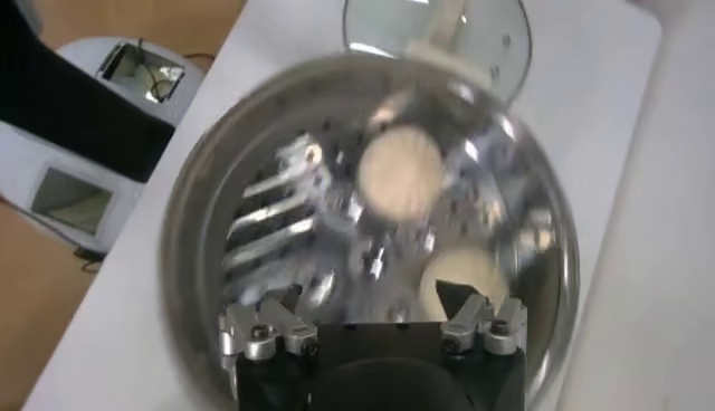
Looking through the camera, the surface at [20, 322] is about 44.1 inches away.
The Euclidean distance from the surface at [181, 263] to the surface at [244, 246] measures 2.5 inches.
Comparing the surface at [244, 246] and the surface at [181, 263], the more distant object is the surface at [244, 246].
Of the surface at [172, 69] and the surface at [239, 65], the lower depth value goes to the surface at [239, 65].
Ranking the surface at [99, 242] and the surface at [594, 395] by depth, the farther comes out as the surface at [99, 242].
